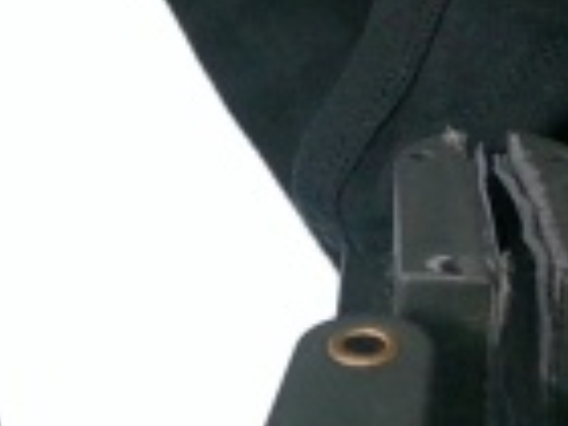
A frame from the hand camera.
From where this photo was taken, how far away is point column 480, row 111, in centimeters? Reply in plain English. It's 17.7 cm away.
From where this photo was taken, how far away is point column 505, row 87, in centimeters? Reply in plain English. It's 17.6 cm away.
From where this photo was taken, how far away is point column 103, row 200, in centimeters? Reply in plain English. It's 23.1 cm away.
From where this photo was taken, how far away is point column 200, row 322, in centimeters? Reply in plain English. It's 20.1 cm away.
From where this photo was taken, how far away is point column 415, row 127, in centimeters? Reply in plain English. It's 18.4 cm away.
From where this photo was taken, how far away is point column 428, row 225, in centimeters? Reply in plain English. It's 9.0 cm away.
